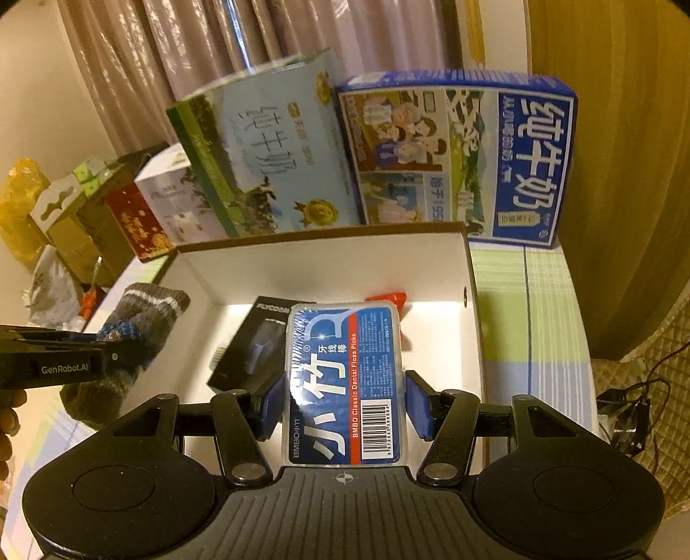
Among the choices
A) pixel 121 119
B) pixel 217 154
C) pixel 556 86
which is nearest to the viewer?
pixel 556 86

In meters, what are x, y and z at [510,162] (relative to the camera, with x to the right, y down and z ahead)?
(0.193, -0.141, 0.336)

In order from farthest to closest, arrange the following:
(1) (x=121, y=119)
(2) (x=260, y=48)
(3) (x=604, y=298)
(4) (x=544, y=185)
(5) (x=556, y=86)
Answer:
(1) (x=121, y=119)
(2) (x=260, y=48)
(3) (x=604, y=298)
(4) (x=544, y=185)
(5) (x=556, y=86)

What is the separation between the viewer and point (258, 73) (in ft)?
0.981

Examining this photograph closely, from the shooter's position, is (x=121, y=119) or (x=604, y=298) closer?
(x=604, y=298)

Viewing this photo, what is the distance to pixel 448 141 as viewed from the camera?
13.58 inches

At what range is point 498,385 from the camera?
0.290 meters

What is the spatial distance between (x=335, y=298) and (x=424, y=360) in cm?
13.1

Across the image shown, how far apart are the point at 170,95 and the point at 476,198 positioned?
1.351m

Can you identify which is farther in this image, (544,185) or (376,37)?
(376,37)

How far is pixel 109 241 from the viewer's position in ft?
3.163

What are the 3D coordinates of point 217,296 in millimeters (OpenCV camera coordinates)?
(-176, 21, 429)

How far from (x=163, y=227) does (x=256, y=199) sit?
0.674 ft

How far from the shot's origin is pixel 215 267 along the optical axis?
1.262ft

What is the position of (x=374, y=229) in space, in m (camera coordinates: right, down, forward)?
(0.028, -0.048, 0.310)

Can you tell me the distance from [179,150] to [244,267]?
244mm

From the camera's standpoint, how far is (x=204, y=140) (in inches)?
14.25

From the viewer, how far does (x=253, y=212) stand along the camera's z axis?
0.443 m

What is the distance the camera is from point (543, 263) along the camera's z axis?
0.385 meters

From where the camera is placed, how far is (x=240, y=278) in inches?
15.55

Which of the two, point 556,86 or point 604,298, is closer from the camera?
point 556,86

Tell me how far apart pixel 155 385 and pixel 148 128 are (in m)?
1.475

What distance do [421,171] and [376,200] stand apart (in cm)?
7.7
